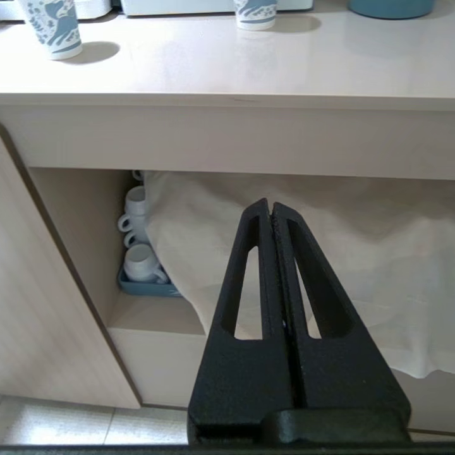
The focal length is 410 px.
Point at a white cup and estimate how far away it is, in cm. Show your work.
Pixel: (143, 267)
Opposite edges: (131, 247), (149, 281)
Apparent span = √((149 − 131)² + (281 − 247)²) = 38 px
Actual span ≈ 7.9 cm
Distance = focal length × actual span ÷ apparent span = 410 × 7.9 ÷ 38 = 85.2 cm
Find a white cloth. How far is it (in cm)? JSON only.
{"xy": [429, 242], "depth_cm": 67.5}
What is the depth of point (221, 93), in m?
0.423
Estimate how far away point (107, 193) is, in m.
0.787
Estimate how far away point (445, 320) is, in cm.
71.5
